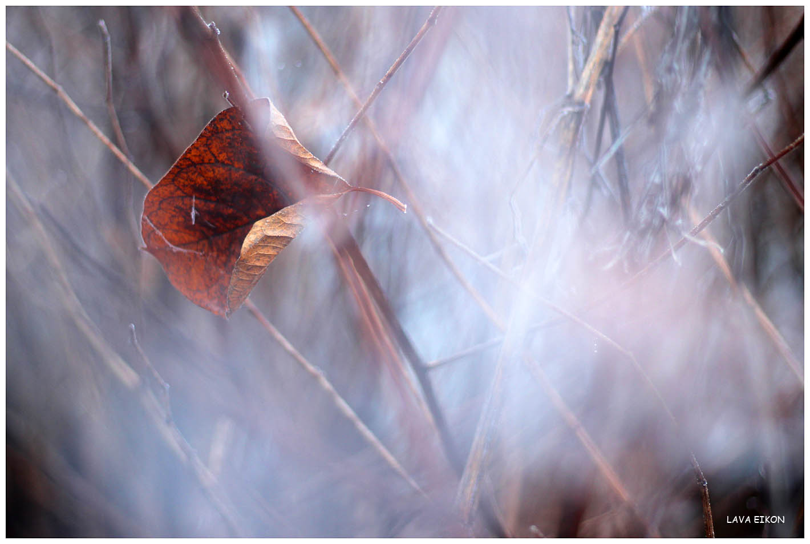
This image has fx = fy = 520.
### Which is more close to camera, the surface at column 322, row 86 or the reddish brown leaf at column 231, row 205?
The reddish brown leaf at column 231, row 205.

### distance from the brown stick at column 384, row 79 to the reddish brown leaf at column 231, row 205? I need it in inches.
1.8 inches.

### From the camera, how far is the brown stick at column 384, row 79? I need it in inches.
4.3 inches.

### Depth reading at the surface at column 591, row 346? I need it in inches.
7.1 inches.

